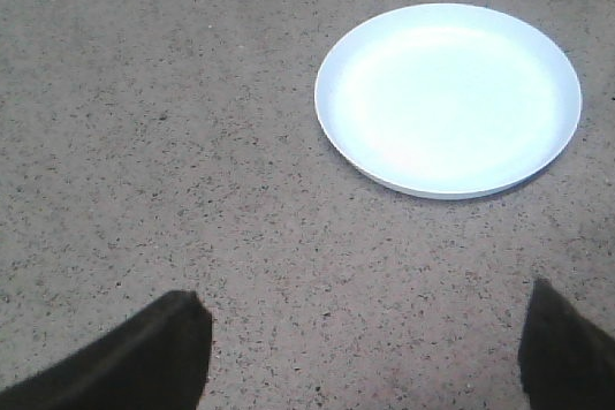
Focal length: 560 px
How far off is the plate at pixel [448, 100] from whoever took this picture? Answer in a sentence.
From where the picture was taken, the plate at pixel [448, 100] is about 40.5 centimetres away.

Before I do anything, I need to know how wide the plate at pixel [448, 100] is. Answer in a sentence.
The width of the plate at pixel [448, 100] is 18.0 centimetres.

